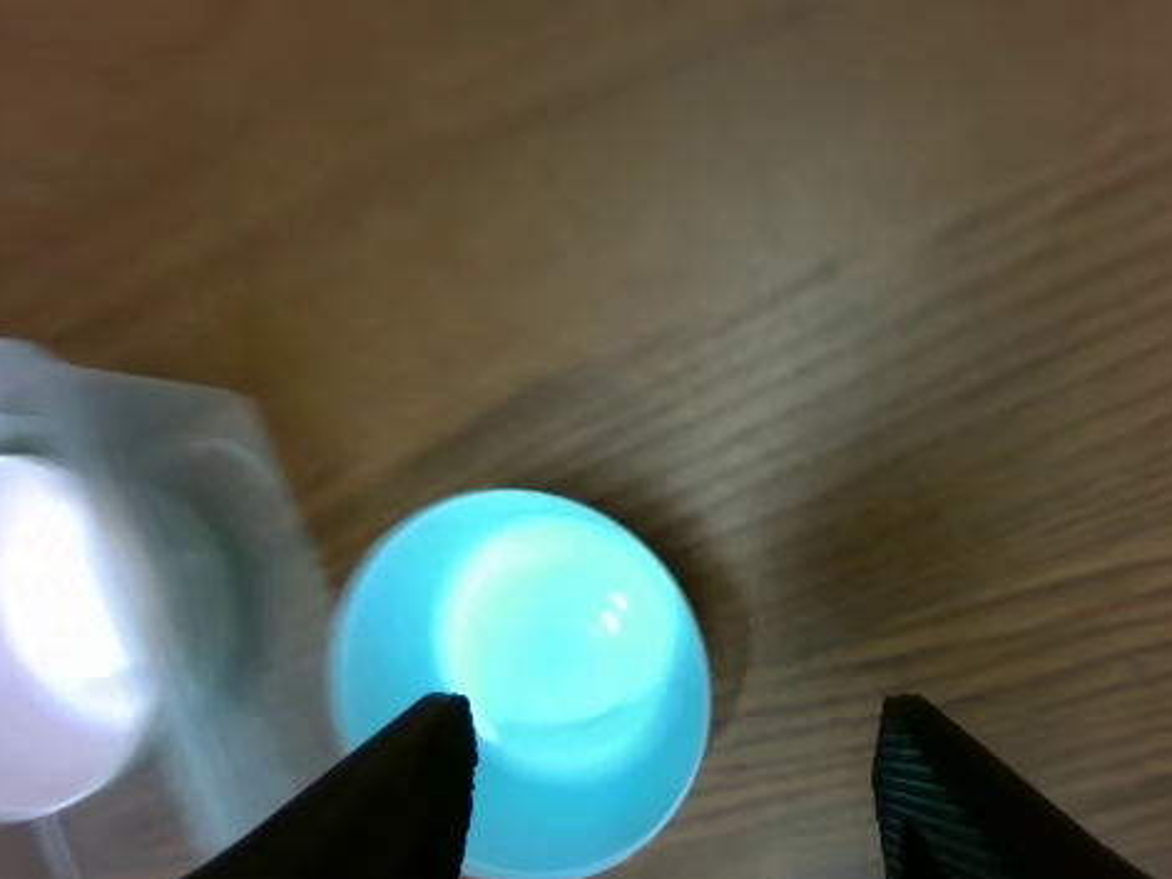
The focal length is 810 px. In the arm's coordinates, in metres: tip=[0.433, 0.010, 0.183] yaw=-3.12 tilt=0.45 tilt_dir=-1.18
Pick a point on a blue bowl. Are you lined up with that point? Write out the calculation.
Blue bowl: pixel (513, 608)
Spot straight below the gripper: (756, 537)
Offset right in the picture ≈ -0.089 m
Offset up in the picture ≈ -0.029 m
Picture right, in the arm's axes = (cos(yaw), sin(yaw)) = (cos(-3.12), sin(-3.12)) = (-1.000, -0.022)
Picture up, in the arm's axes = (-sin(yaw), cos(yaw)) = (0.022, -1.000)
Move = offset right * picture right + offset up * picture up = -0.089 * (-1.000, -0.022) + (-0.029) * (0.022, -1.000) = (0.088, 0.031) m
Goal = tip + move = (0.433, 0.010) + (0.088, 0.031) = (0.521, 0.041) m
Length of the move = sqrt(0.088^2 + 0.031^2) = 0.093 m
Lined up (within 0.02 m)? 0.093 >= 0.02, so no
